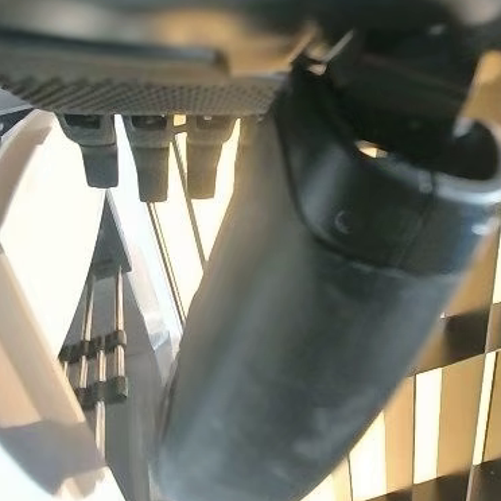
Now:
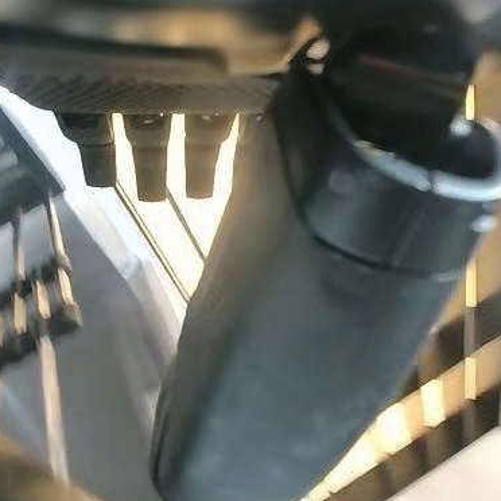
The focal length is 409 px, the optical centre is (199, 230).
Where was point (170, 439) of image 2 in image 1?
on the gripper
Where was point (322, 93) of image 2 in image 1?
on the gripper
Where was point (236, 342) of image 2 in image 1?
on the gripper
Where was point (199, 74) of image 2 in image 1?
on the gripper
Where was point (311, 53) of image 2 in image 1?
on the gripper
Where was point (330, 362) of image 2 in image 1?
on the gripper
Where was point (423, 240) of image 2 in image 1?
on the gripper
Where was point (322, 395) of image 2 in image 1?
on the gripper
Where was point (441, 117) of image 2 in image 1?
on the gripper
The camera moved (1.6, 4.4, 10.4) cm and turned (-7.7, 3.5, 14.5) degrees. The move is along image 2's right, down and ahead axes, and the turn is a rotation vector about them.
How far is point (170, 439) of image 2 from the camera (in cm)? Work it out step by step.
Same point in image 1: it moves with the camera, so can't triangulate
Depth by eye ≈ 8.3 cm
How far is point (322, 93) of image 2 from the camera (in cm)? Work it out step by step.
Same point in image 1: it moves with the camera, so can't triangulate
Depth by eye ≈ 5.0 cm
